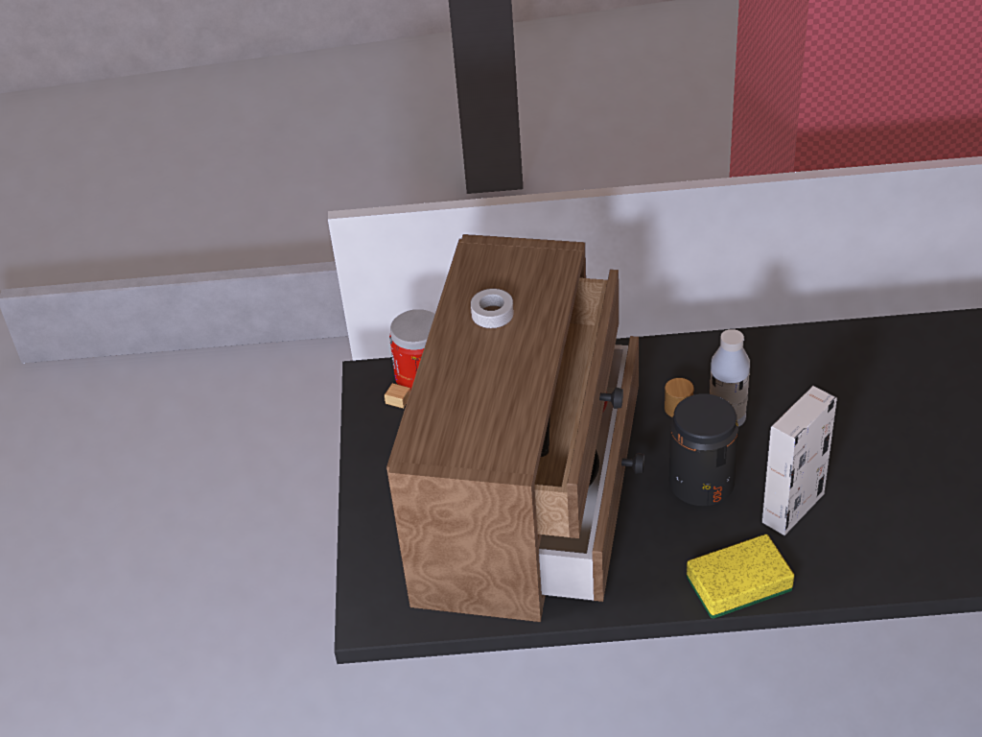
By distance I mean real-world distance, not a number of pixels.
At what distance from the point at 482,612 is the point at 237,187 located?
2457mm

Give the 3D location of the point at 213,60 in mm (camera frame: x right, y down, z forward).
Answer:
(-845, -936, 4547)

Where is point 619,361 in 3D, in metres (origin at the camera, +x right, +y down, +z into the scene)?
(0.180, -0.010, 2.079)

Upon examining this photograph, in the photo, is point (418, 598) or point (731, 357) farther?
point (731, 357)

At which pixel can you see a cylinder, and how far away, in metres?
(676,393), 2.072 metres

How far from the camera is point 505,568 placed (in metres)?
1.796

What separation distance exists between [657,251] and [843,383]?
0.393m

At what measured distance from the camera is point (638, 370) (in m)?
2.091

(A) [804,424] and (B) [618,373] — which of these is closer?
(A) [804,424]

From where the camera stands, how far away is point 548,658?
2.905 metres

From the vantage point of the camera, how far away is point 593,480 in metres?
1.949

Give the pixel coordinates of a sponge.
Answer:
(739,576)

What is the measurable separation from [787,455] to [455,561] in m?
0.428

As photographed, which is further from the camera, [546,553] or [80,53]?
[80,53]

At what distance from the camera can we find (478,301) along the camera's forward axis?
189.0 centimetres

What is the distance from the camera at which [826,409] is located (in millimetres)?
1842

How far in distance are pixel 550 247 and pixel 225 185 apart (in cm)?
228.4

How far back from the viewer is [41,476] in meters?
3.348

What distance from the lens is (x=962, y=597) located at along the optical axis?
1843 mm
